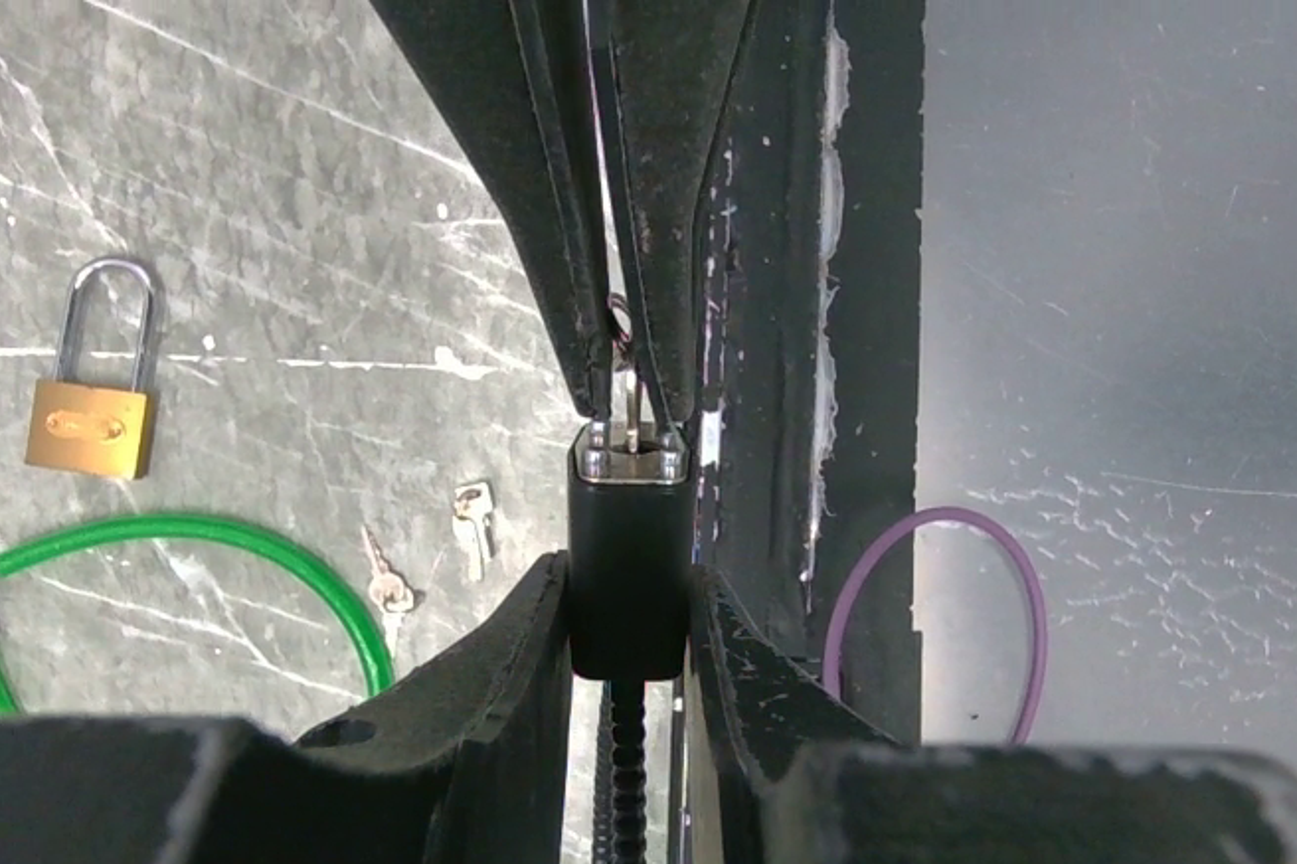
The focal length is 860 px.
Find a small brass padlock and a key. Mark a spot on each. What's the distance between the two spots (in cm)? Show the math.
Small brass padlock: at (91, 424), depth ≈ 43.6 cm
Key: at (475, 505), depth ≈ 45.7 cm
Difference in the image plane ≈ 19.8 cm
Depth difference = 45.7 - 43.6 = 2.1 cm
Distance = √(difference in the image plane² + depth difference²) = √(19.8² + 2.1²) = 19.9 cm
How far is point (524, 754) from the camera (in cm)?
7.0
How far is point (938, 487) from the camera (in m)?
0.466
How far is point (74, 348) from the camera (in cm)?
45.0
